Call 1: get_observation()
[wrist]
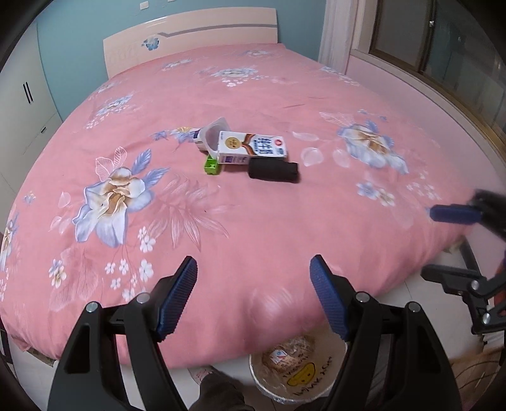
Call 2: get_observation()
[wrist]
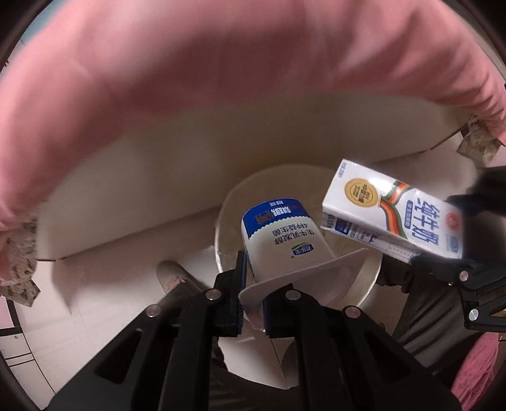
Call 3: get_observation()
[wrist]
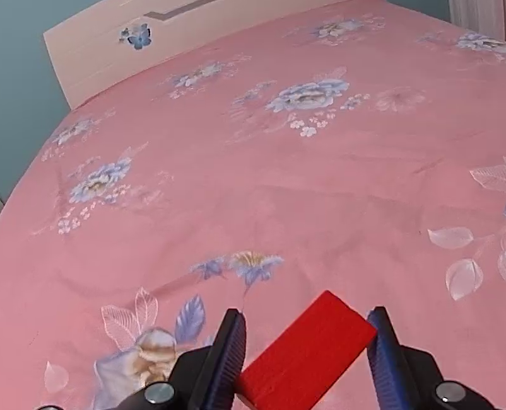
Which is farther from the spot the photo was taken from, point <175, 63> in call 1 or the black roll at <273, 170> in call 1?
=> point <175, 63> in call 1
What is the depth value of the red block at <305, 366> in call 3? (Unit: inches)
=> 3.7
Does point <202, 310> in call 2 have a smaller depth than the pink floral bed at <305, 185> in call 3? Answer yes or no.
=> yes
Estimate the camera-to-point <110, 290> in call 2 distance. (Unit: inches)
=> 19.7
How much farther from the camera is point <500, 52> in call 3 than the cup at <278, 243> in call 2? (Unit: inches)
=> 31.3
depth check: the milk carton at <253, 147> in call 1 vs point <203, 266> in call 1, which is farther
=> milk carton at <253, 147> in call 1
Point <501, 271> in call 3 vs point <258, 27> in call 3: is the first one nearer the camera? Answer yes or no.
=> yes
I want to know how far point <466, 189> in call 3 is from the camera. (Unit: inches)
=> 20.4
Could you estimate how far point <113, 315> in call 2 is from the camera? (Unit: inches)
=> 19.1
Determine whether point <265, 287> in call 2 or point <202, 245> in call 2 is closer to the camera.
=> point <265, 287> in call 2
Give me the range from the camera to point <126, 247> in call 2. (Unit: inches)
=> 20.7
